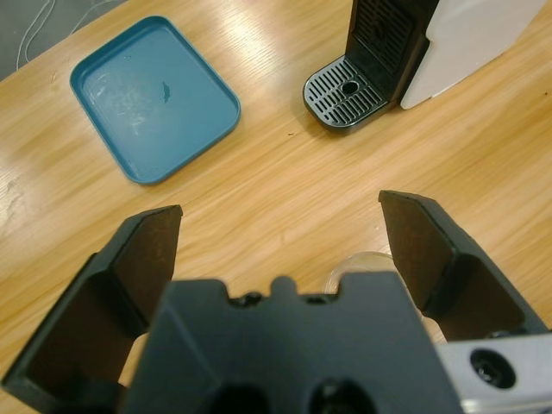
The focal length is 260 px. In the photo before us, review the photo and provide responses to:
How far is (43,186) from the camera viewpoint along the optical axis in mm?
337

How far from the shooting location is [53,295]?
0.30m

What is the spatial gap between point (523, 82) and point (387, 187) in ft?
0.74

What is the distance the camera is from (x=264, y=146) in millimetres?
321

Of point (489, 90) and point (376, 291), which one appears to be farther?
point (489, 90)

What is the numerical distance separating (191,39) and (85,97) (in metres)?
0.17

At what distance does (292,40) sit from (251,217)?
0.26m

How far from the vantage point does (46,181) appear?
338mm

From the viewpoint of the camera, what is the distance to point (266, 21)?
366 mm

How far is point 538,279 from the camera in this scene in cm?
25.8

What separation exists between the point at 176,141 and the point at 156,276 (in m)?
0.28

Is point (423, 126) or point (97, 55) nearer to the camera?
point (423, 126)

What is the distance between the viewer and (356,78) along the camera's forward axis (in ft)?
0.98

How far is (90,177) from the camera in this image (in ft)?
1.09

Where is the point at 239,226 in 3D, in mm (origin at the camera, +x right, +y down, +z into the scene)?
(-50, 3, 301)

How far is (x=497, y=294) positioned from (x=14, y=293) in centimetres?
46.1

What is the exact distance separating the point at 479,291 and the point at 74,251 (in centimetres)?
39.3

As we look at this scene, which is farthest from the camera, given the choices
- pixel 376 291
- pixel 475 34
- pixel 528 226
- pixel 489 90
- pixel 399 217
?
pixel 489 90

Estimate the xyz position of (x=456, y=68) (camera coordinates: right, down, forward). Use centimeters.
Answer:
(19.4, -17.2, 28.0)

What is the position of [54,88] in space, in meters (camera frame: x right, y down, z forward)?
(-0.340, -0.202, 0.374)

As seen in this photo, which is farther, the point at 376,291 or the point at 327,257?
the point at 327,257

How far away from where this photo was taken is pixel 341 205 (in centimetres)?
29.5

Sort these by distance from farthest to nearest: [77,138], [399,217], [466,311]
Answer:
[77,138]
[399,217]
[466,311]
